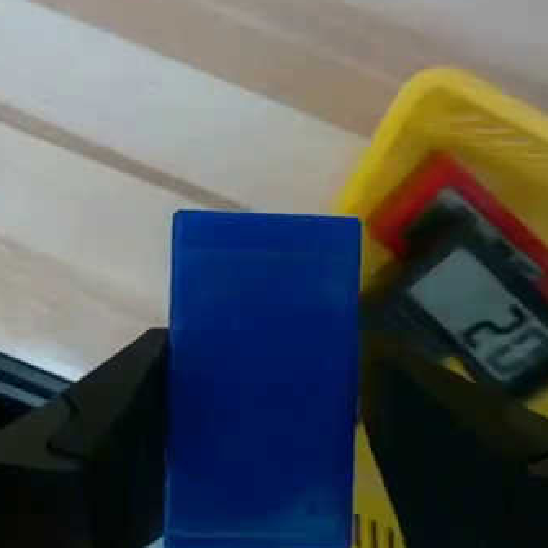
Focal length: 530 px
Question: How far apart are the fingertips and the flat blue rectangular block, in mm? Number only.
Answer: 17

